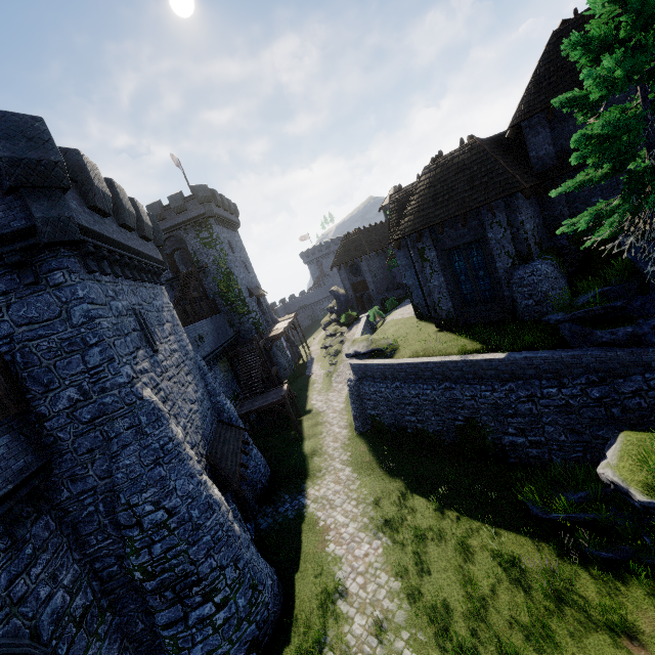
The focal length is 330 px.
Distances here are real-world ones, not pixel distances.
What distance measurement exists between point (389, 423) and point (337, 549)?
6.74m

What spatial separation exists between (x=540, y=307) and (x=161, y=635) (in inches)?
744

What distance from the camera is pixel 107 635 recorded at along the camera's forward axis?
956 centimetres

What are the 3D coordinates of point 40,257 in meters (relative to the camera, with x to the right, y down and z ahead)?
(-7.90, -1.93, 9.02)

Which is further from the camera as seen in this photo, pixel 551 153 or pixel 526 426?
pixel 551 153

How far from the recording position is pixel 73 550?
958cm

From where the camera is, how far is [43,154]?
8523 mm

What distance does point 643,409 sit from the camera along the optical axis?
33.4 feet

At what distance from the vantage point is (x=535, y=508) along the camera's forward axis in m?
11.1

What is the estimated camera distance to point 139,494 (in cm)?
978

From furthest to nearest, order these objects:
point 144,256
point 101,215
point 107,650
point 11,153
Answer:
point 144,256 → point 101,215 → point 107,650 → point 11,153

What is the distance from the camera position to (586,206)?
15.5 metres

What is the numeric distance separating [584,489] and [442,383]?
6.18m

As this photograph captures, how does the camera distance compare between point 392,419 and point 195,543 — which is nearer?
point 195,543

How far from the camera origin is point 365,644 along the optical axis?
9680mm

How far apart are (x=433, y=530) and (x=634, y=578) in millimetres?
5632

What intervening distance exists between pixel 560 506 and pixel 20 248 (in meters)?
17.4

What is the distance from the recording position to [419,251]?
18.7m

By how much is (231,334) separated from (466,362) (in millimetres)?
25380

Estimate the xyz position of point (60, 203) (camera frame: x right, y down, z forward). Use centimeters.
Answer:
(-726, -338, 891)

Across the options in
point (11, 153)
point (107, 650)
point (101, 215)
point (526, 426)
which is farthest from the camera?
point (526, 426)

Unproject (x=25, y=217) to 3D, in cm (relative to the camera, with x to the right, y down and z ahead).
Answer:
(-782, -284, 847)

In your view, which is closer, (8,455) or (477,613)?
(8,455)
